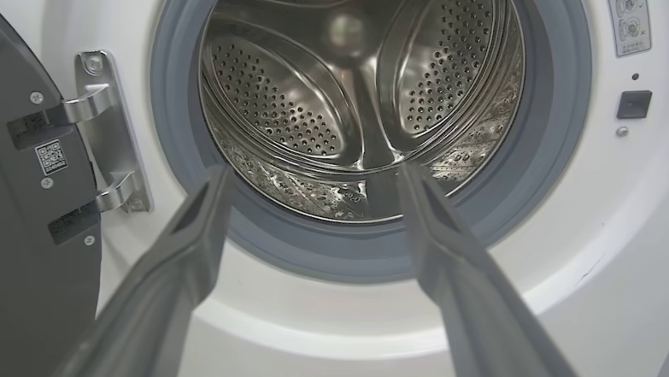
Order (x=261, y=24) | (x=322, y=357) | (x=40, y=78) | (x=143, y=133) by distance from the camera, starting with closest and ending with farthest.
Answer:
1. (x=40, y=78)
2. (x=143, y=133)
3. (x=322, y=357)
4. (x=261, y=24)

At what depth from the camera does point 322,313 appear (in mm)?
442

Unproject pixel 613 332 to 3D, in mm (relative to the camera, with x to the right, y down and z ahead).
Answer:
(274, 141, 428)

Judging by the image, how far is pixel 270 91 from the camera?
28.39 inches

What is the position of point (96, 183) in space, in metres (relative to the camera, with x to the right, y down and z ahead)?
(-0.180, -0.004, 0.312)

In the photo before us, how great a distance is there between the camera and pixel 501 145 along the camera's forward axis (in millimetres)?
421

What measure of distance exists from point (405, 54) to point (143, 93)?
18.86 inches

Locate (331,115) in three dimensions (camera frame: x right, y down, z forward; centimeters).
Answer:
(-0.8, -13.0, 74.3)

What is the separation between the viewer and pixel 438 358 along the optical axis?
1.458ft

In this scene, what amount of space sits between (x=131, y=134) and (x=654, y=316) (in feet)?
1.674

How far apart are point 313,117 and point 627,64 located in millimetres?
506

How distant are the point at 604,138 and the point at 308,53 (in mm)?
464

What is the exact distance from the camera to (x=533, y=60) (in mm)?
343

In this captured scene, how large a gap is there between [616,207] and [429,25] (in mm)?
420

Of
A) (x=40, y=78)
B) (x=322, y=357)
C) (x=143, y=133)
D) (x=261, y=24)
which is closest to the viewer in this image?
(x=40, y=78)

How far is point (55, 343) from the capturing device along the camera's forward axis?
12.22 inches

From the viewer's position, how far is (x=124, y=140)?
33.9 cm

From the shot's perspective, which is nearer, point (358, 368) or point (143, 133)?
point (143, 133)

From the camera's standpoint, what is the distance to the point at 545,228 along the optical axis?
390 mm

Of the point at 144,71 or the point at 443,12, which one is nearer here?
the point at 144,71

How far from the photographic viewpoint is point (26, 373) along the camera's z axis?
29.5cm

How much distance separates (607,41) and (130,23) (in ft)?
1.152

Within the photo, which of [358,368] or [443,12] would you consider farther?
[443,12]
